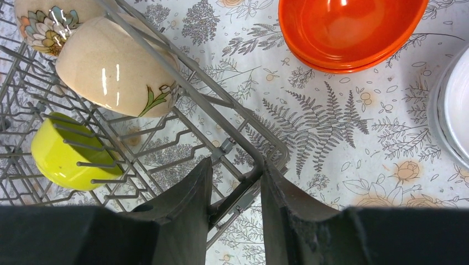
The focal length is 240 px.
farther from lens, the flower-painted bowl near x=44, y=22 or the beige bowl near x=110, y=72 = The flower-painted bowl.
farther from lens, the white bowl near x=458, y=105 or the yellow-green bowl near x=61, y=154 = The yellow-green bowl.
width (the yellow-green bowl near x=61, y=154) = 7 cm.
